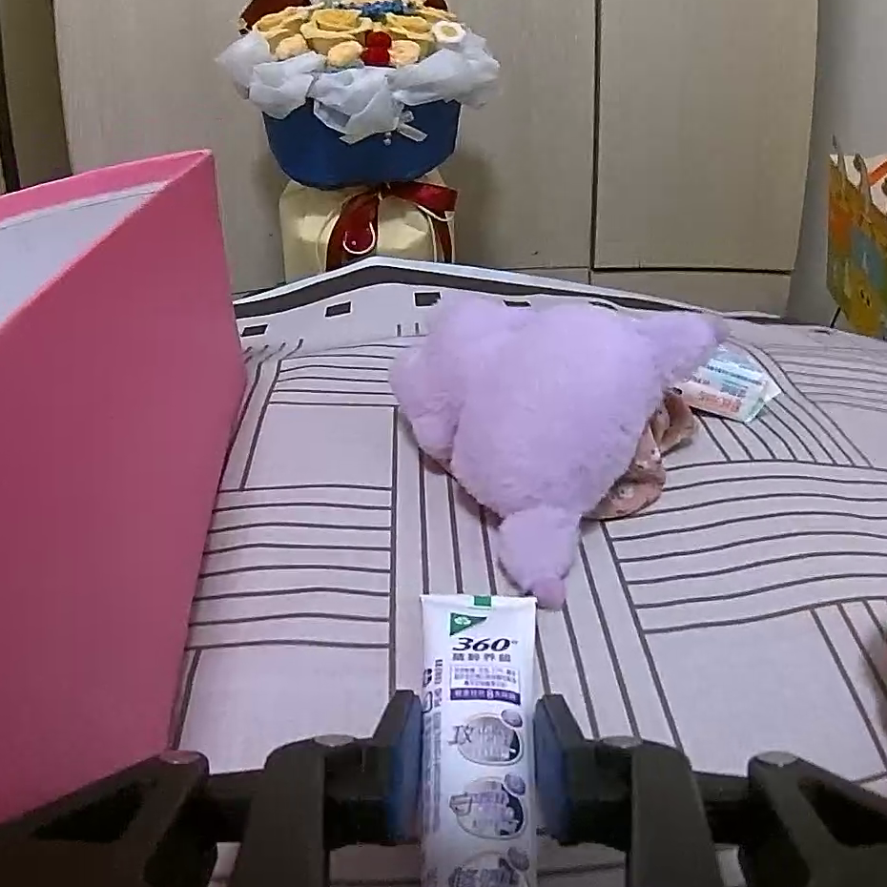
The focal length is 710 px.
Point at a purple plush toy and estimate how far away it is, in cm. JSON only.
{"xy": [550, 414], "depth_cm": 20.7}
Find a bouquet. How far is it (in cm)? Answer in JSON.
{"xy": [360, 99], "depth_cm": 53.6}
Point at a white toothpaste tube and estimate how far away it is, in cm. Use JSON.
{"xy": [481, 652], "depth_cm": 14.8}
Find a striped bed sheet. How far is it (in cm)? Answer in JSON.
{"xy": [798, 547], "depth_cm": 22.5}
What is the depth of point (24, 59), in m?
0.759
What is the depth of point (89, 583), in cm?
12.5
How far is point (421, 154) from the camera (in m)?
0.628
